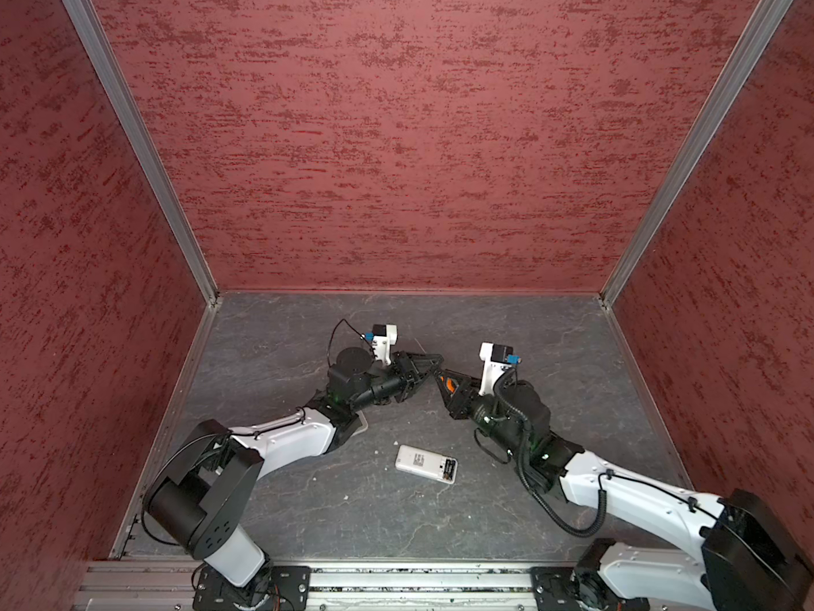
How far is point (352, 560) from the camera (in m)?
0.796
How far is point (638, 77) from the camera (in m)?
0.827
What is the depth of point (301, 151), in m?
0.934
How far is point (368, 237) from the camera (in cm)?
111.8
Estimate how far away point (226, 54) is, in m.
0.790
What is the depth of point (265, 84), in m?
0.829
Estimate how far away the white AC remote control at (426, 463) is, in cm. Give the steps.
Edge pixels: (396, 455), (457, 471)
True span: about 13.3 cm
Span in pixels = sqrt((457 - 396)^2 + (471 - 455)^2) = 63 px
Focal length: about 420 px
Distance from the camera = focal length * true span / span in pixels = 420 * 13.3 / 63 = 88.7 cm
